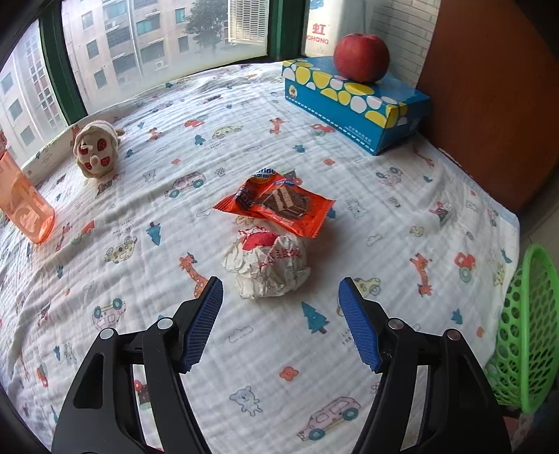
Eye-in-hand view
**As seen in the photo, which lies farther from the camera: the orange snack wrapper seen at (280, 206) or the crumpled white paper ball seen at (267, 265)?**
orange snack wrapper

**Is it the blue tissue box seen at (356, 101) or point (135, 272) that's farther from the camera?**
blue tissue box seen at (356, 101)

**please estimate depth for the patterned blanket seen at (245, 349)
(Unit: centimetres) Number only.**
15.1

